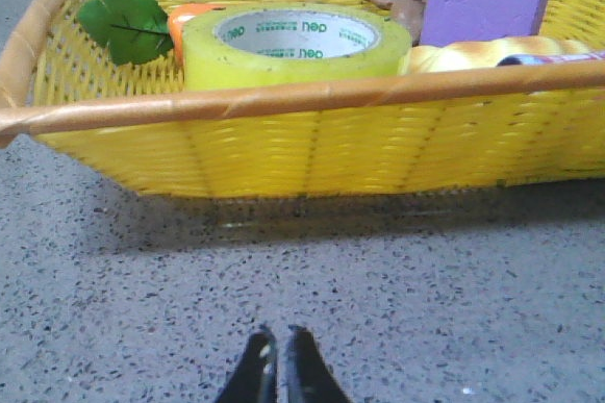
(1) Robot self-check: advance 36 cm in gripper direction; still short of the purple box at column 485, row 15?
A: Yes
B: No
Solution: B
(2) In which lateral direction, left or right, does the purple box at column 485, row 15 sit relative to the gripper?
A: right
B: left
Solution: A
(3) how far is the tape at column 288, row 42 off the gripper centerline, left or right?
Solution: 1.0 cm right
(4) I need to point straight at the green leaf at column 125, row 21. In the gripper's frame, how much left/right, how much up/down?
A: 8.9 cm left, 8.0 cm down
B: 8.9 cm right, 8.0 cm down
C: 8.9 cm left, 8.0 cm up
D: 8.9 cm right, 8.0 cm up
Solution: C
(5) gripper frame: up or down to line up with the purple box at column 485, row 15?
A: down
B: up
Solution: B
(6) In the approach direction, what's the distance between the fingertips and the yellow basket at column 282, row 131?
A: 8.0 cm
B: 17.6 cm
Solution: A
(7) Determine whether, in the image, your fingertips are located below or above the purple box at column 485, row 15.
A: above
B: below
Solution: B
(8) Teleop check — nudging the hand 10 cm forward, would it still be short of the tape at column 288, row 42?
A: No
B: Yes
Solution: B
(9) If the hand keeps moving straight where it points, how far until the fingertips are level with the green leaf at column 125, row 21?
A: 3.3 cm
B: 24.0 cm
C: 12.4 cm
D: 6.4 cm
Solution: B
